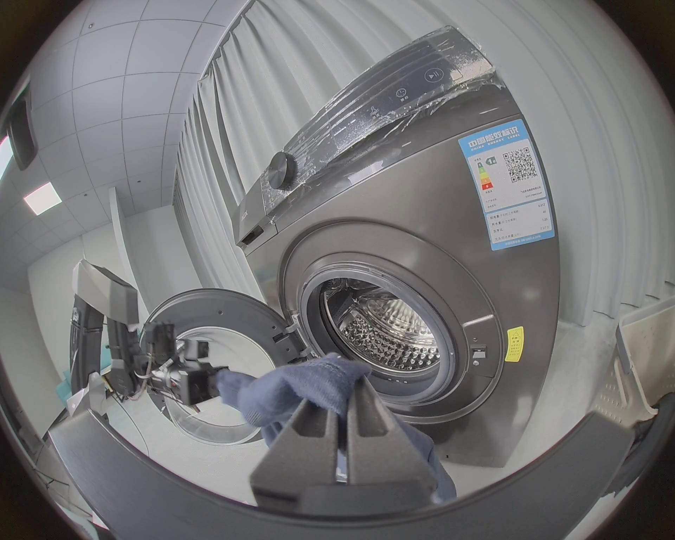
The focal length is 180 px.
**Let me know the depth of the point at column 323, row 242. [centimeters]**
29.3 cm.

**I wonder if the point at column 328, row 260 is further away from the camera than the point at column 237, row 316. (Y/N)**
N.

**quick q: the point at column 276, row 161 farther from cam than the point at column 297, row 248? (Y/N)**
N.

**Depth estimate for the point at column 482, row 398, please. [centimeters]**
20.2 cm.

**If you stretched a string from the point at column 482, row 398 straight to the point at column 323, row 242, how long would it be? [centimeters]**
36.1 cm.

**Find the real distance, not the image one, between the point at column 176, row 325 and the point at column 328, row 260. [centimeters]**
38.5 cm.

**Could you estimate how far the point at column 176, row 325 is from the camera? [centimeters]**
32.4 cm.

